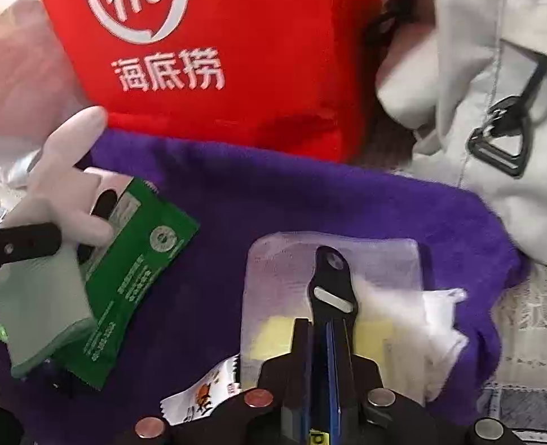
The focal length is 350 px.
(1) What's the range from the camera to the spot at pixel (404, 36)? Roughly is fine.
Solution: Estimated at 18 cm.
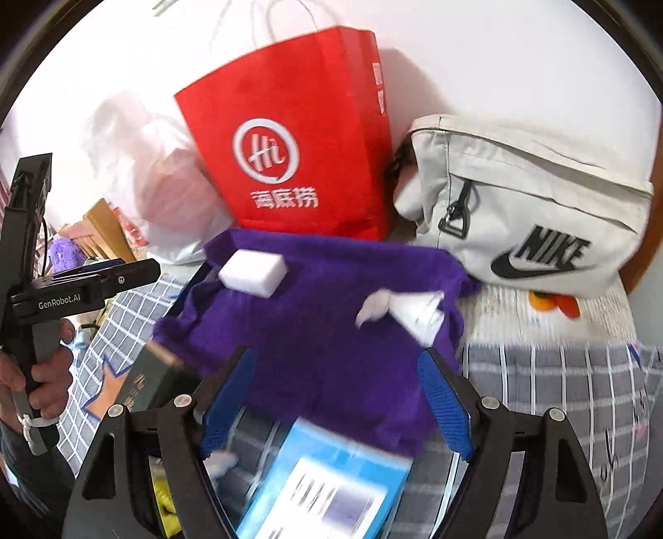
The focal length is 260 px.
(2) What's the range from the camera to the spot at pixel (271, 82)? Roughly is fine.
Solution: Estimated at 18 cm.
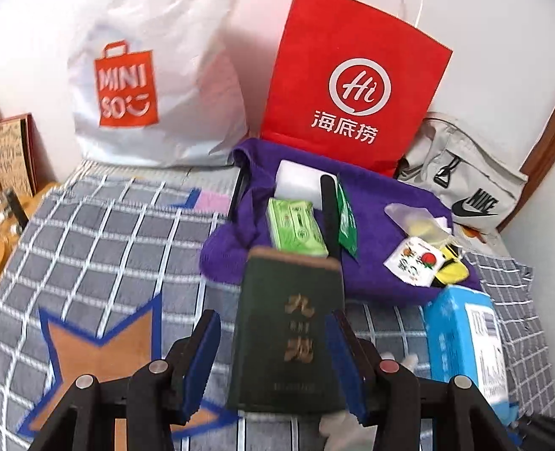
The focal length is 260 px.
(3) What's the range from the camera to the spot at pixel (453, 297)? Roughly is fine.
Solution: Estimated at 22 cm.
